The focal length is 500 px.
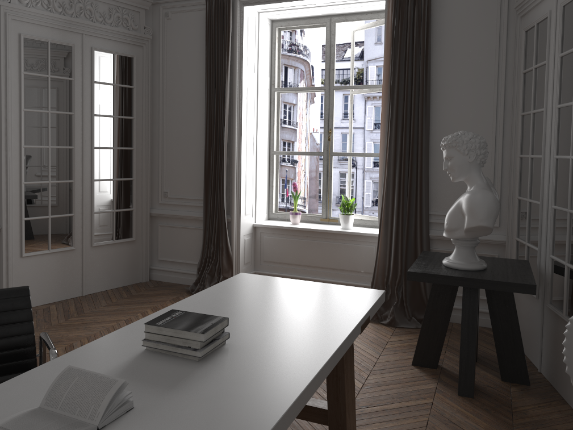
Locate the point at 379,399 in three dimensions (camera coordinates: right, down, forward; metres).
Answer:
(0.57, 1.13, 3.18)

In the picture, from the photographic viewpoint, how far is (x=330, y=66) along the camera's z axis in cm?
546

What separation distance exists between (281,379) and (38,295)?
388cm

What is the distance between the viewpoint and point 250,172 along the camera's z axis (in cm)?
547

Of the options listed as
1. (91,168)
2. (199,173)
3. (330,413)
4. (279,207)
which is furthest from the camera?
(279,207)

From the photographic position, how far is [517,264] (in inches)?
140

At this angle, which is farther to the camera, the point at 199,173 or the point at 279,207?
the point at 279,207

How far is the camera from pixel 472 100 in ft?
14.2

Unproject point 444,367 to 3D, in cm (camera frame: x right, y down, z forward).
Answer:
(112, 108, 365)

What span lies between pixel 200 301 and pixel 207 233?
2.90 meters

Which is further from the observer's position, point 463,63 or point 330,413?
point 463,63

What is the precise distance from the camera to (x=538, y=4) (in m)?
3.60

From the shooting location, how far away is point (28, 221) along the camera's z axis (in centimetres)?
467

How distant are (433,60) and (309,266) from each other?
246cm

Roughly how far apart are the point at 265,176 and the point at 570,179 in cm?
339

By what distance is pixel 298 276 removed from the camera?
5.53 m

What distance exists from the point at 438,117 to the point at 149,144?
10.2 ft

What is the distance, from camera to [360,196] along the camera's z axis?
332 inches

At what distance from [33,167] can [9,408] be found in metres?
3.63

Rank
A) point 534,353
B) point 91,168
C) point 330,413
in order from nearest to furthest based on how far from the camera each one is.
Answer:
point 330,413
point 534,353
point 91,168

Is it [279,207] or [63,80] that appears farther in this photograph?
[279,207]

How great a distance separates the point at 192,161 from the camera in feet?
18.1

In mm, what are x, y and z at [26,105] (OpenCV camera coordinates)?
(-2375, -995, 4521)
